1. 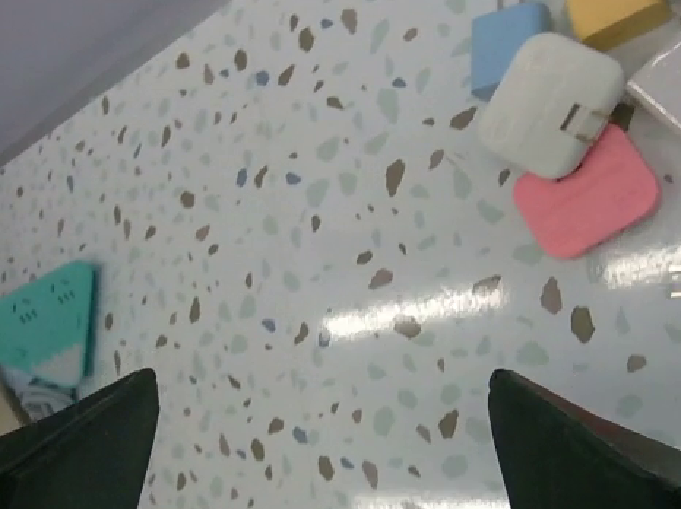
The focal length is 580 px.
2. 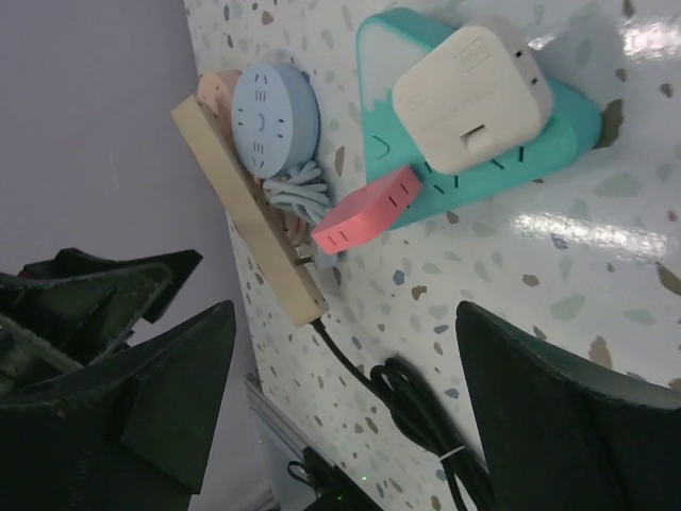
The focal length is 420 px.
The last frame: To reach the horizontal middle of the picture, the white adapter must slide left.
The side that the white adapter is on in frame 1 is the right.
